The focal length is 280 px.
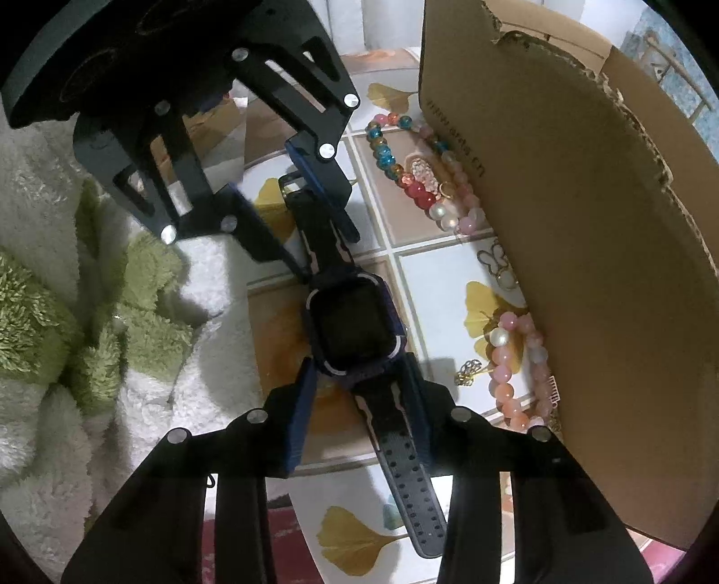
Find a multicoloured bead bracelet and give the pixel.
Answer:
(405,171)

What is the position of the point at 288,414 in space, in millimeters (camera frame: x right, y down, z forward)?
(-21, 36, 78)

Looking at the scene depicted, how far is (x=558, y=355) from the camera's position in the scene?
107mm

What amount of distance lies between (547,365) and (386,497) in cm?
10.4

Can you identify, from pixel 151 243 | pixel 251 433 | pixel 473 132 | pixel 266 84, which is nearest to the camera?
pixel 251 433

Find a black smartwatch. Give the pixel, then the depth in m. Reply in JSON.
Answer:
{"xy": [355, 328], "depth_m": 0.116}

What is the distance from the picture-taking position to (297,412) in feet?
0.267

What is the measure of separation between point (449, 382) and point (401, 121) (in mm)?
170

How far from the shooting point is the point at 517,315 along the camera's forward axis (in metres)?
0.124

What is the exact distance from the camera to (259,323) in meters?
0.131

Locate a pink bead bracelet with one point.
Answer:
(512, 360)

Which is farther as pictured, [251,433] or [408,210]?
[408,210]

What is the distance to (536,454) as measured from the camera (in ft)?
0.180

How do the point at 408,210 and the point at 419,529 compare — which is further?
the point at 408,210

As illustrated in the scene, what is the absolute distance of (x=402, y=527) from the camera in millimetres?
99

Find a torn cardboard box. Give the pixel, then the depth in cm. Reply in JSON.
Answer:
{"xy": [584, 270], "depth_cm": 7.8}

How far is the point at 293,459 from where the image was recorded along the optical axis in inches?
2.64

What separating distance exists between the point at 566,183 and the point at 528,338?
8.0 centimetres

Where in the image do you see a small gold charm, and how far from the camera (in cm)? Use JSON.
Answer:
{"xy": [468, 371], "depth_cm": 11.9}

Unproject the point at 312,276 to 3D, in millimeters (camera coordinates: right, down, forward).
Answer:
(-21, -10, 128)

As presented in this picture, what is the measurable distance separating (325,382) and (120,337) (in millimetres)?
145

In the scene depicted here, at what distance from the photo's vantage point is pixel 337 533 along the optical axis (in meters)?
0.100
